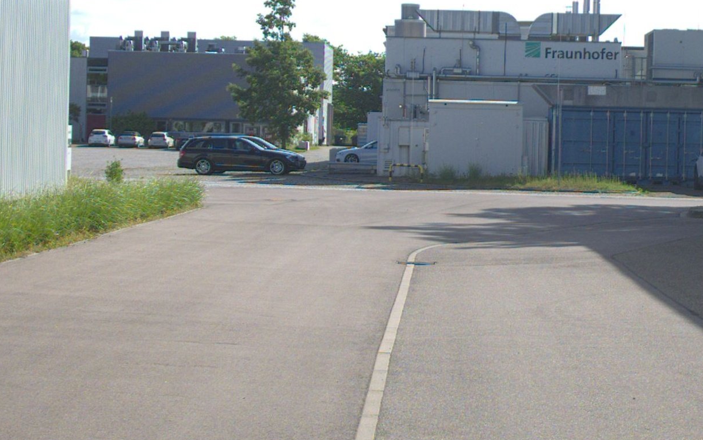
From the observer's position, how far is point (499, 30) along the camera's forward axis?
77435mm

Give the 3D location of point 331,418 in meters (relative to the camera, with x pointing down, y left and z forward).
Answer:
(1.07, 0.11, 10.79)

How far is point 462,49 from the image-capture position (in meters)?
71.6

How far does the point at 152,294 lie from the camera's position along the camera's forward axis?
59.2ft

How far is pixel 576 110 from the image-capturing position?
65091mm

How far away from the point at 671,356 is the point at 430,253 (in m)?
13.4

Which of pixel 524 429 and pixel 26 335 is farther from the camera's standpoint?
pixel 26 335

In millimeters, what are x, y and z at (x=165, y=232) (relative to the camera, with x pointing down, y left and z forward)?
(181, 2632, 27999)

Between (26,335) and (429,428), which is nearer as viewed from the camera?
(429,428)

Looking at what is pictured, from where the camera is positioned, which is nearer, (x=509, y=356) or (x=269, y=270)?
(x=509, y=356)

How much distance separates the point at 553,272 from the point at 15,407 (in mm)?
12673

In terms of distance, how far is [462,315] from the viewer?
17278 mm

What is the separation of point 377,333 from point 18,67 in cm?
1751

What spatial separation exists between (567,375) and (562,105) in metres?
58.9

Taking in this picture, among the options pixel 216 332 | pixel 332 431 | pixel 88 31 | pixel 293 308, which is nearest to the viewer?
pixel 332 431

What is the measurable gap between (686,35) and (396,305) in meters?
54.3

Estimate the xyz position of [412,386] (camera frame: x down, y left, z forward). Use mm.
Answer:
(1027, -381, 12252)

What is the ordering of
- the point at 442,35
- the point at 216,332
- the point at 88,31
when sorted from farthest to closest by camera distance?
1. the point at 442,35
2. the point at 88,31
3. the point at 216,332

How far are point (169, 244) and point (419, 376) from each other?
43.2ft

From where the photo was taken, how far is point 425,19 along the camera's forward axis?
75306mm

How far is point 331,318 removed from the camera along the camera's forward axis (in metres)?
16.6

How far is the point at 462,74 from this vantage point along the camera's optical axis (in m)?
71.4

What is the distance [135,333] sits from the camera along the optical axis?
14.6 metres
